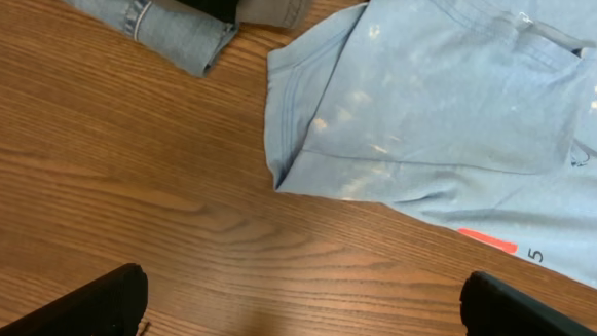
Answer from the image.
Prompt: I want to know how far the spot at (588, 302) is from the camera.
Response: 12.0 in.

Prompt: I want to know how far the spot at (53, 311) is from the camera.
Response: 2.6 in.

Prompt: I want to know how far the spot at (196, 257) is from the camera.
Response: 12.4 in.

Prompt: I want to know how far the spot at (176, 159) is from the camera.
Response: 11.7 in.

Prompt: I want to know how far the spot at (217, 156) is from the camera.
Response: 11.7 in.

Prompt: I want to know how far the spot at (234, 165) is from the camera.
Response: 11.7 in.

